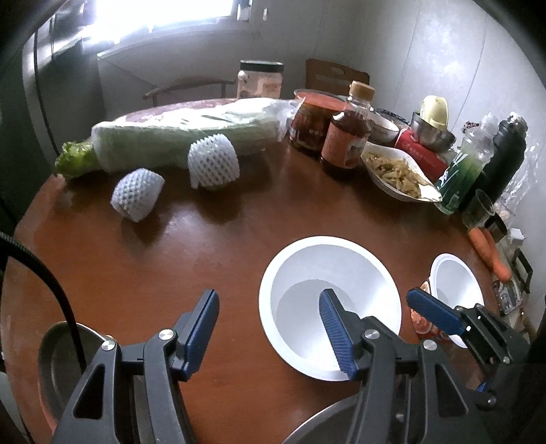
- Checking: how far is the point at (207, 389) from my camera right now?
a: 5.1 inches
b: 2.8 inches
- a: 5.1 inches
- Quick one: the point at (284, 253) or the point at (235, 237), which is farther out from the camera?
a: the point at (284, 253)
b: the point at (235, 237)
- b: the point at (235, 237)
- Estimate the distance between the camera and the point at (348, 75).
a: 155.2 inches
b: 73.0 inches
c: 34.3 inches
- c: 34.3 inches
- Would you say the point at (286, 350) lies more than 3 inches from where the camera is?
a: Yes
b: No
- a: Yes
